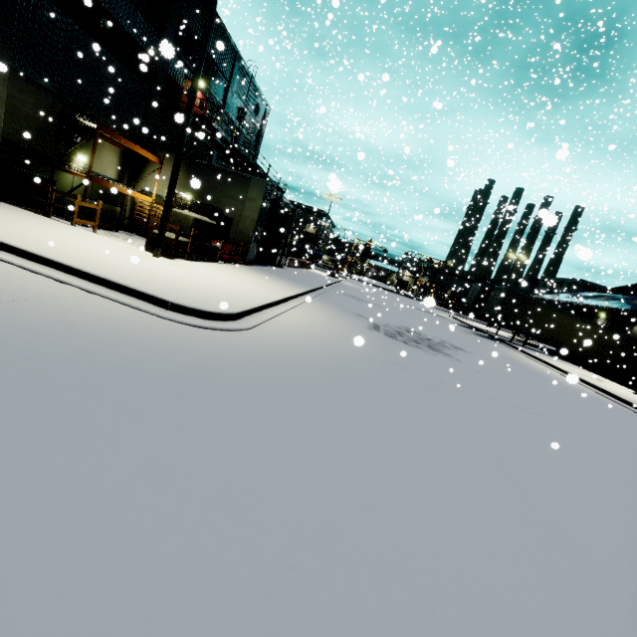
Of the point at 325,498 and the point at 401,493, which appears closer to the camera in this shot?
the point at 325,498

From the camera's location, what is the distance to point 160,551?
1.94m

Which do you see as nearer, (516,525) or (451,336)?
(516,525)

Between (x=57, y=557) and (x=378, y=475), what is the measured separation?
105 inches

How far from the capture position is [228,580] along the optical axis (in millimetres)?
1898

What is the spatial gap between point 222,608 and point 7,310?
486 centimetres

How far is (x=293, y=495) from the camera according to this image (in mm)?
2723

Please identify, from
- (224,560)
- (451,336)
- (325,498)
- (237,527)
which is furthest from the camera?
(451,336)

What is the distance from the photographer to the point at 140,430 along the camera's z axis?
2904 millimetres

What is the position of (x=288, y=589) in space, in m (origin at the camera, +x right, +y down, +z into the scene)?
(-0.19, 1.66, 1.96)

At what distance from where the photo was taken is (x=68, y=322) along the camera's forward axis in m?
4.54

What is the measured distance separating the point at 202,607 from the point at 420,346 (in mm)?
11443

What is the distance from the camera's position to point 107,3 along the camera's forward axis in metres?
14.6

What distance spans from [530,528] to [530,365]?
57.4 feet

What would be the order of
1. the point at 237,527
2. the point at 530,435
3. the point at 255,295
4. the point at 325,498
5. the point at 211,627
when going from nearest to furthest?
the point at 211,627 → the point at 237,527 → the point at 325,498 → the point at 530,435 → the point at 255,295

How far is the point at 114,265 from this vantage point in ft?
25.9

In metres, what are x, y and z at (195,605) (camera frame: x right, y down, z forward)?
(-0.67, 1.56, 1.73)

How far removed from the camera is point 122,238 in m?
14.4

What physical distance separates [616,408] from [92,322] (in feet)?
58.2

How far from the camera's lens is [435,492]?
11.2 feet

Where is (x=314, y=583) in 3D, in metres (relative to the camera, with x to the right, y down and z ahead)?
(-0.03, 1.70, 2.04)

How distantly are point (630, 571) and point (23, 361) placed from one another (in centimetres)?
650

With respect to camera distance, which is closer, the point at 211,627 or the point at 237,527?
the point at 211,627
